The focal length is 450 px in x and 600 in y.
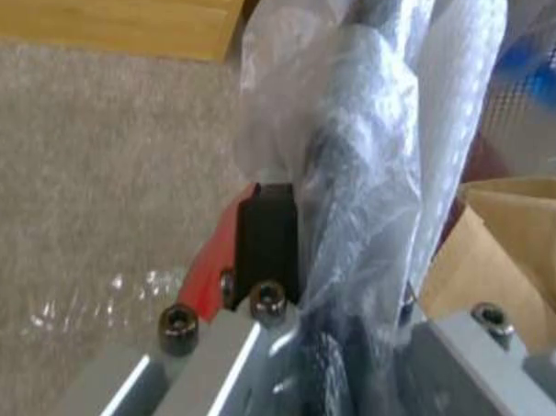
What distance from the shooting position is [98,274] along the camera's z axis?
457 mm

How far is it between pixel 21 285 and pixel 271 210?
39.5 centimetres

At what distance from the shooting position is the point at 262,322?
0.316ft

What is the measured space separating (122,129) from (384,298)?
19.29 inches

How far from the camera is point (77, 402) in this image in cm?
7.5

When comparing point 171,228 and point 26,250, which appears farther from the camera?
point 171,228

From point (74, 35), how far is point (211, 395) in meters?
0.545

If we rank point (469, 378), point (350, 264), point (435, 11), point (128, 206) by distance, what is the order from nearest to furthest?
point (469, 378) < point (350, 264) < point (435, 11) < point (128, 206)

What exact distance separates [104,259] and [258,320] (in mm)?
409

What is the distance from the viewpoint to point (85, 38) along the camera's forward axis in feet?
1.767

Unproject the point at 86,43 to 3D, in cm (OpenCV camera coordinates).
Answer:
(-23.9, -15.4, 54.6)

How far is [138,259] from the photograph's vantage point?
48.2 centimetres

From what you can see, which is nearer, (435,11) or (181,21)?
(435,11)

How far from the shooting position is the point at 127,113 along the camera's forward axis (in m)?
0.545

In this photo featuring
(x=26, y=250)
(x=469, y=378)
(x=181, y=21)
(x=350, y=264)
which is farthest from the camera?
(x=181, y=21)

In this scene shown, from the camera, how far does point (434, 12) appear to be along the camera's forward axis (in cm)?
12.5

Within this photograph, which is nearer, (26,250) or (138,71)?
(26,250)

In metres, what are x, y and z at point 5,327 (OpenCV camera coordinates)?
(-0.251, 0.082, 0.403)

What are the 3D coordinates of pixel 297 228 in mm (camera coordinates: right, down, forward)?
(5, 4, 112)

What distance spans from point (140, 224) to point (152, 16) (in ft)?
0.648

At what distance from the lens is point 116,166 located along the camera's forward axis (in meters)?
0.512

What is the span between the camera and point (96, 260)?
0.462m

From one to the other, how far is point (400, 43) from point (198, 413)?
87 mm
